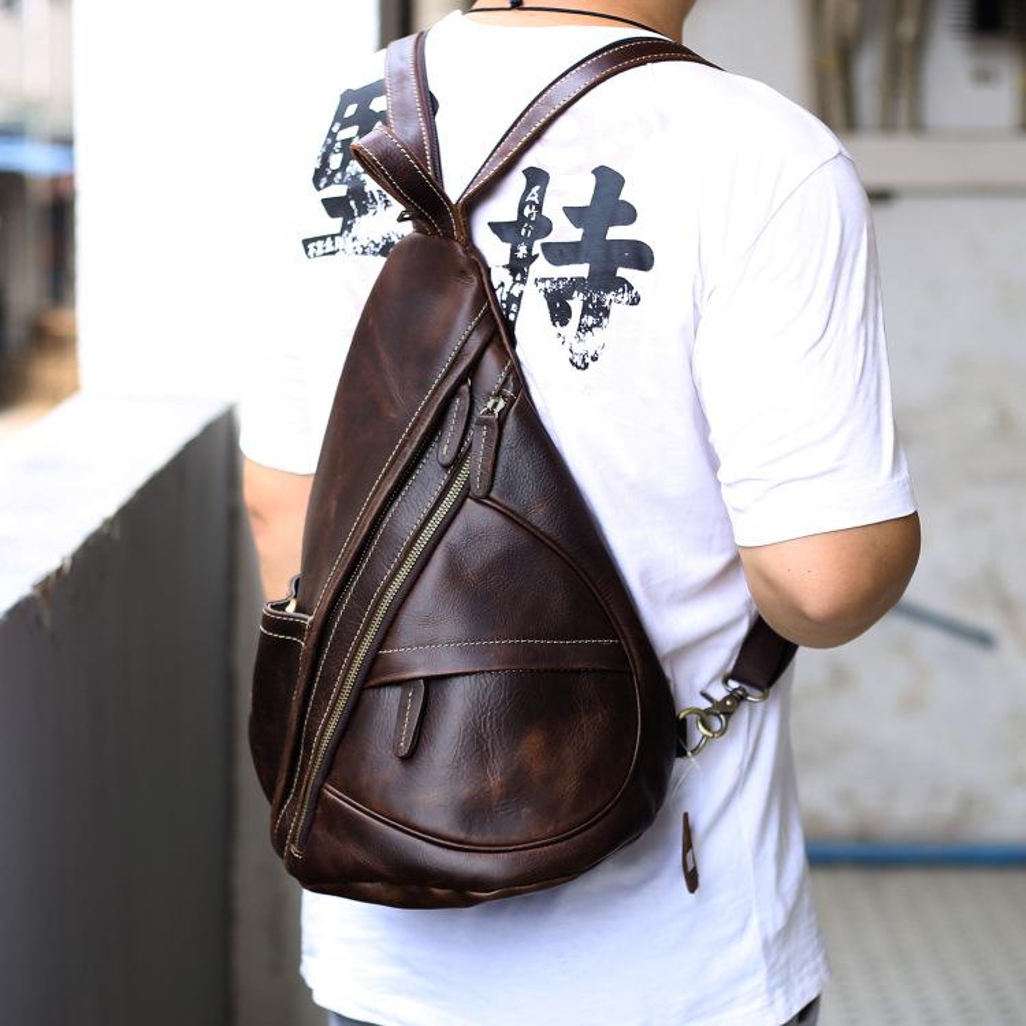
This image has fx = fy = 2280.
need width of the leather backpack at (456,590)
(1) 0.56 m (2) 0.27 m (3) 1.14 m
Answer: 2
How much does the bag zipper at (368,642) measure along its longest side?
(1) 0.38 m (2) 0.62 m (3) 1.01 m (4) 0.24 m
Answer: 4
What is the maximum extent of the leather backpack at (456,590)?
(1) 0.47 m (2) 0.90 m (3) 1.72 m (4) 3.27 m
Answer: 1
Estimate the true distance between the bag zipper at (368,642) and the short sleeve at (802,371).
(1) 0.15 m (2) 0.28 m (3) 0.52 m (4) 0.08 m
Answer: 2
